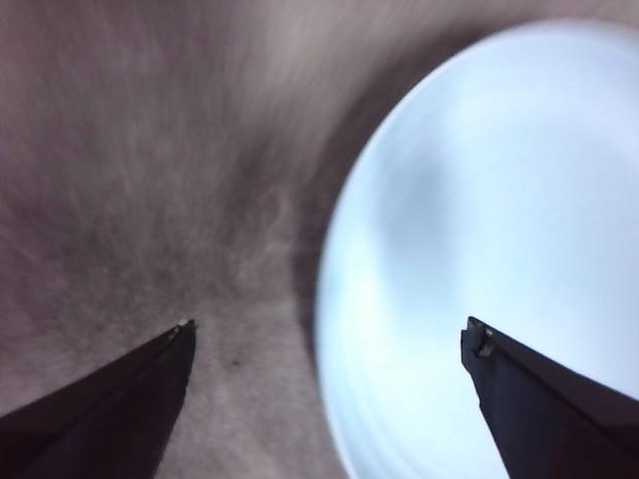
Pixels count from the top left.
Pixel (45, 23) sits 143 mm from the camera.
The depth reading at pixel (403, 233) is 164 mm.
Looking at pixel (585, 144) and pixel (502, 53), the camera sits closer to pixel (502, 53).
